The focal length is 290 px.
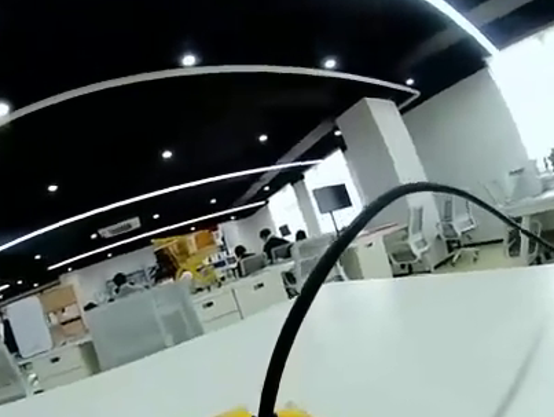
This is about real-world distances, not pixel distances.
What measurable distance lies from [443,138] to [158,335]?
4.921 m

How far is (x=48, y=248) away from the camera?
14.479 ft

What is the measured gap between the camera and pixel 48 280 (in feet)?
14.577

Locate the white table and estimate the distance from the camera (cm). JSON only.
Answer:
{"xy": [436, 362], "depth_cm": 21.0}

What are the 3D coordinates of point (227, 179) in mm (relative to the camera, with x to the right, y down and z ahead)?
(-905, -551, 5332)

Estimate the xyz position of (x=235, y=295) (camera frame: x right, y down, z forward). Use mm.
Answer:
(-294, 614, 1985)

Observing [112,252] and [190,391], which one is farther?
[112,252]

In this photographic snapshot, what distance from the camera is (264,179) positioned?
575.3 cm

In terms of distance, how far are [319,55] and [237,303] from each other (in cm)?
289.5

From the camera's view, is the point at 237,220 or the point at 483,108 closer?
the point at 483,108

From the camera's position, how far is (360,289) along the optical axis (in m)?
0.619

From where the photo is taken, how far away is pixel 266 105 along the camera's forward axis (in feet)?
12.651

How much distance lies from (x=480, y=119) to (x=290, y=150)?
3.470 m

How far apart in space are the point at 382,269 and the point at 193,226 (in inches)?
154.70

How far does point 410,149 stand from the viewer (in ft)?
12.568

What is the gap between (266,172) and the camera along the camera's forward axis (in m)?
5.642

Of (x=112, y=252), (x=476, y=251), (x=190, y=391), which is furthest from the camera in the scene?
(x=112, y=252)

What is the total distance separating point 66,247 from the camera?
183.69 inches

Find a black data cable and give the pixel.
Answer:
[285, 337]
